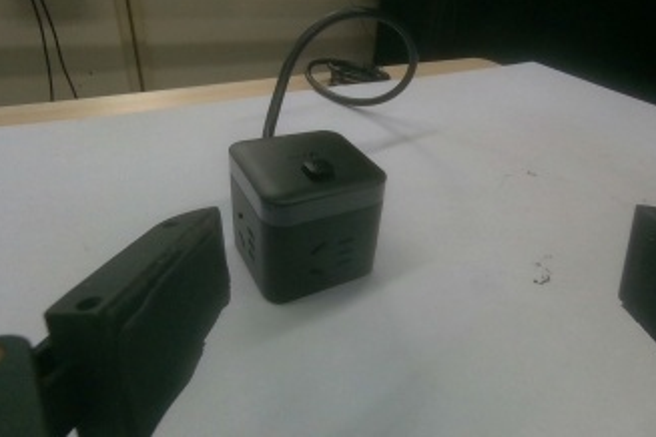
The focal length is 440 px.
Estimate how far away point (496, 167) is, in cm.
35.2
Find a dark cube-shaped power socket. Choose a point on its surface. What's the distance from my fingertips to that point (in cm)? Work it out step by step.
Where the fingertips would meet: pixel (418, 225), depth: about 11.4 cm
Dark cube-shaped power socket: pixel (307, 215), depth: about 18.2 cm
Forward = object depth - fingertip depth = 18.2 - 11.4 = 6.8 cm
Right of the fingertips: about -4.0 cm
Down from the fingertips: about 0.0 cm
Straight-line distance = sqrt(forward^2 + right^2 + down^2) = sqrt(6.8^2 + (-4.0)^2 + 0.0^2) = 7.9 cm
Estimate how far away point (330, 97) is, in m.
0.423
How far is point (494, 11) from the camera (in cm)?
120.8
